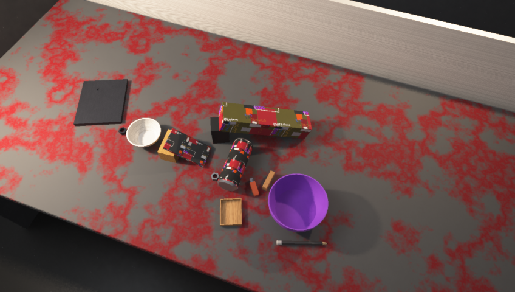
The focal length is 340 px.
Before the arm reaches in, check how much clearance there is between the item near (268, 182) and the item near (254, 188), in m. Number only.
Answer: 0.012
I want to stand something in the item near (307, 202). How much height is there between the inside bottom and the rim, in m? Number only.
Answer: 0.051
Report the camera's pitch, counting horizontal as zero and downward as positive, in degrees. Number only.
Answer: 59
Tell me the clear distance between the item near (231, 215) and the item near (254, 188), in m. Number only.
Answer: 0.032
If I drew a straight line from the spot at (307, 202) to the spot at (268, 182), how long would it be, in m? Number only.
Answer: 0.111
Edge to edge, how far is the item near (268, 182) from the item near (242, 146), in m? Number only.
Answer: 0.057
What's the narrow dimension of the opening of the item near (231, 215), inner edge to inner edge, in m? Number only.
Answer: 0.049
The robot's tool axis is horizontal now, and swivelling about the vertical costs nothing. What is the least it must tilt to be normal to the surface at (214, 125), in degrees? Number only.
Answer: 90
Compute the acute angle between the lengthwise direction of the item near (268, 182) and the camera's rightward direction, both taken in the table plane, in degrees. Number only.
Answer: 64
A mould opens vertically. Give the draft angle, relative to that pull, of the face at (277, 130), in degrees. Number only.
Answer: 0
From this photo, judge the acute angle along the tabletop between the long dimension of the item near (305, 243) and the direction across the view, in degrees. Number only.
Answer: 1
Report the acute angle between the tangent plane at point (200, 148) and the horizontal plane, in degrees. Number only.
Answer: 29
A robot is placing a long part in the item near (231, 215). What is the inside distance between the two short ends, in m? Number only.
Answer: 0.064
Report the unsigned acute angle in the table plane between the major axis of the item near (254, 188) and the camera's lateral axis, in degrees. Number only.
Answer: 72
